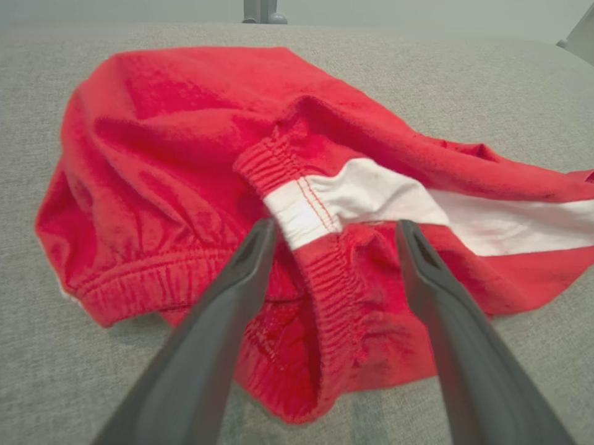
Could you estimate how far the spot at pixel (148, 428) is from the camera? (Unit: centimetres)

5.3

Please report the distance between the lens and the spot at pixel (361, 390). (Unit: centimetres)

13.2

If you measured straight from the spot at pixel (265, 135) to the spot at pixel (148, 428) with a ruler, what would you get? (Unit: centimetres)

9.8

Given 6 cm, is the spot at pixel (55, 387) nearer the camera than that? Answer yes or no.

no

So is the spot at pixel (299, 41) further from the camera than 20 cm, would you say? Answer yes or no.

yes

